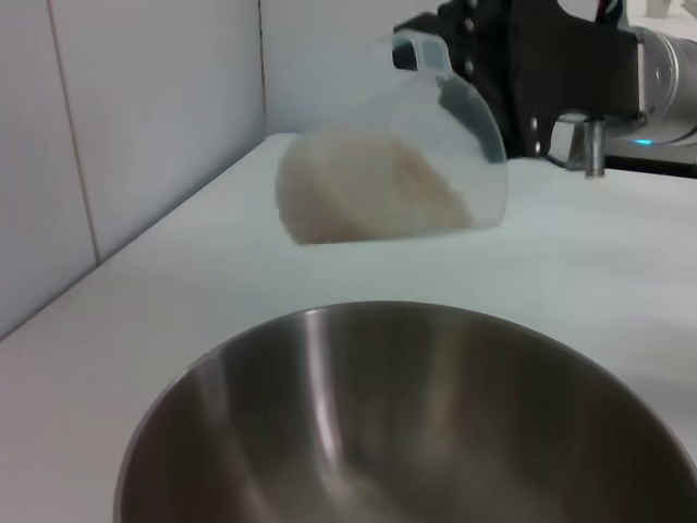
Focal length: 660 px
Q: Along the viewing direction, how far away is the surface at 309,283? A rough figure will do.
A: Estimated at 0.55 m.
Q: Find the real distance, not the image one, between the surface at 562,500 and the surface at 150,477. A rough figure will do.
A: Close to 0.19 m.
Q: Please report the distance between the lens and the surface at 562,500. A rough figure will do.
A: Maybe 0.32 m.
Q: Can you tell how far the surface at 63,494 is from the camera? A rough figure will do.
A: About 0.36 m.
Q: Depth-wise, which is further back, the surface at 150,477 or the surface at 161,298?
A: Farther: the surface at 161,298
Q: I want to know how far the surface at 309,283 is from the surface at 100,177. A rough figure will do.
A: Best guess: 0.20 m.
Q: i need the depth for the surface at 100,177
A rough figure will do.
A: The camera is 0.56 m from the surface at 100,177.
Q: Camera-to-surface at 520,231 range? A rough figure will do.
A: I'd say 0.63 m.
